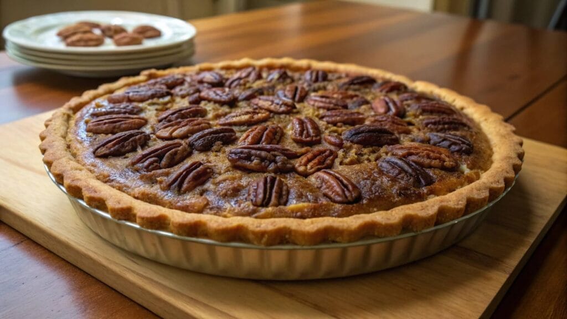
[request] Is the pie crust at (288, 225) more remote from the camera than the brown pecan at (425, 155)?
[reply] Nope.
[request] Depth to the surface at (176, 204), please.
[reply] 40.4 cm, roughly.
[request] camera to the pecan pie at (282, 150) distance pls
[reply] That's 44.1 cm.
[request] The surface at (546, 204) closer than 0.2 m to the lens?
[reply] Nope.
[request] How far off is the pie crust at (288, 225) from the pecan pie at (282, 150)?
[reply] Around 7.1 cm, point to point.
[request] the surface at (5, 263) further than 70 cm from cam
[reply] Nope.
